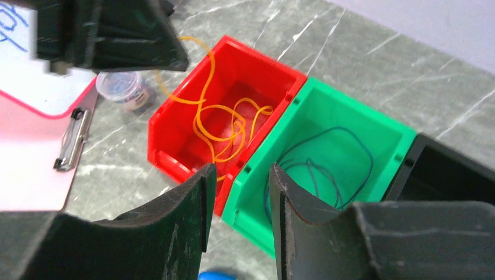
**To push the green bin located at [359, 147] off the farther of the photo's left and right edges, which side of it do I poke, right or left?
1: left
2: right**
2

**With the least rotation, the arm should get the green bin located at [359, 147] off the edge of the image. Should the camera yaw left or right?
1: right
2: left**
2

**Starting from the middle of the photo, should the arm slide right or left to touch the black bin located at [441, 176]?
1: left
2: right**
2

